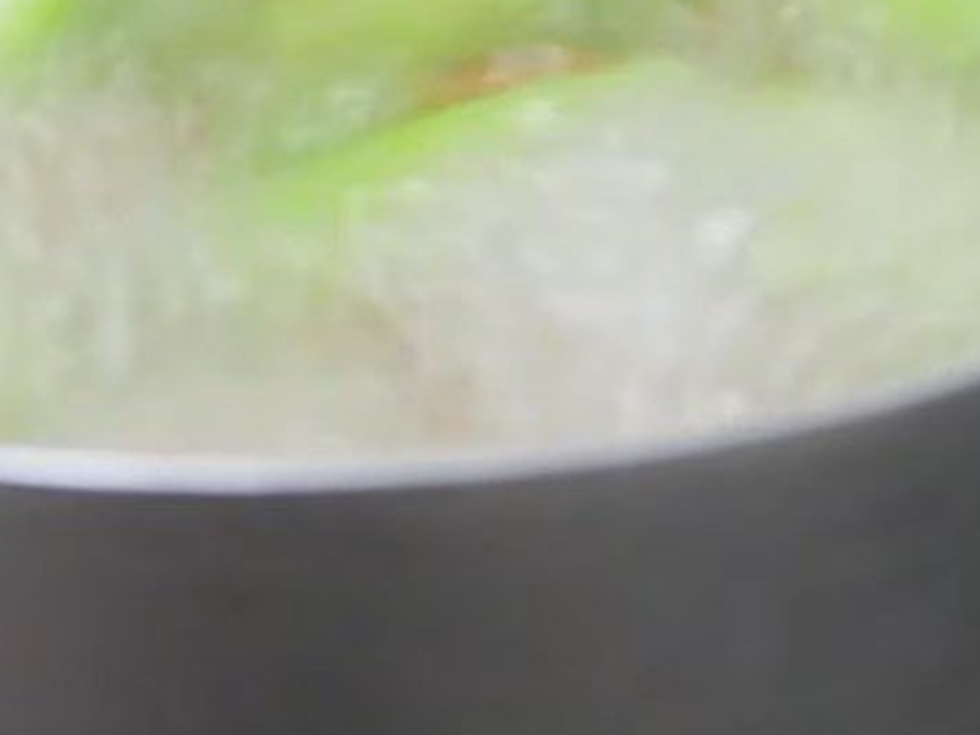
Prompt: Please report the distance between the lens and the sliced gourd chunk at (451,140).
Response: Roughly 55.1 centimeters

